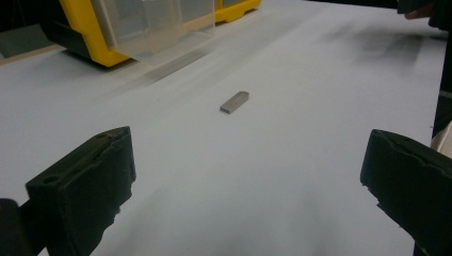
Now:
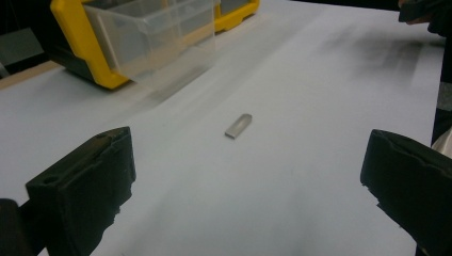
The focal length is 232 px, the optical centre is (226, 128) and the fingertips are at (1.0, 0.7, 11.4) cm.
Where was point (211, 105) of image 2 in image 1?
[208, 83]
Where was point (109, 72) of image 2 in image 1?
[106, 48]
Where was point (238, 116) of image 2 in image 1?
[235, 93]
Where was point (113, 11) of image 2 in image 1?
out of view
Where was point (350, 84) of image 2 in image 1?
[350, 71]
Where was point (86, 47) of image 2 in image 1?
[84, 19]
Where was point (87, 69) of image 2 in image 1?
[84, 45]
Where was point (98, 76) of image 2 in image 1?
[94, 52]
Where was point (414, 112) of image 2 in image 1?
[415, 97]
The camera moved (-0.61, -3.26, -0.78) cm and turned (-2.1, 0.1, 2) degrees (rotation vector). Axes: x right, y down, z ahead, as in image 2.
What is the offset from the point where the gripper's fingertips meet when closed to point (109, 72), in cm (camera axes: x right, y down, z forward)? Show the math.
Same point in image 1: (106, 48)
Lens distortion: small
Without the rotation = (106, 48) rotated by (2.1, -0.1, -2) degrees = (101, 43)
Disparity in y = 43 - 72 = -29 px
Pixels from centre = 43 - 128 = -85 px
Depth = (focal length × move down - pixels from centre × move ahead) / disparity = (232 × (-3.26) - (-85) × (-0.78)) / (-29) = (-756.32 - 66.3) / (-29) = -822.62 / (-29) = 28.4 cm
Right of the camera = (x - centre x) × depth / focal length = (109 - 226) × 28.4 / 232 = -14.3 cm
Down from the camera = (y - centre y) × depth / focal length = (72 - 128) × 28.4 / 232 = -6.9 cm
Offset = (right, down, depth) - fingertips = (-14.3, -6.9, 28.4) - (1.0, 0.7, 11.4) = (-15.3, -7.6, 17.0) cm
Would closing now pinch that exact spot? no
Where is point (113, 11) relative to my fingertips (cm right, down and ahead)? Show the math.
Same point in image 1: out of view, so can't triangulate
Depth by eye ≈ 25.1 cm
Right of the camera ≈ -12.3 cm
Down from the camera ≈ -12.8 cm
Offset = (right, down, depth) - fingertips = (-12.3, -12.8, 25.1) - (1.0, 0.7, 11.4) = (-13.3, -13.5, 13.7) cm
Would closing now pinch that exact spot? no
